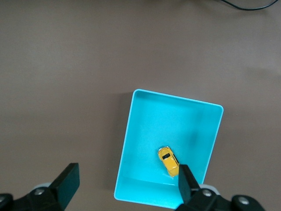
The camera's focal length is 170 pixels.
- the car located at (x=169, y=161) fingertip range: 0.400 m
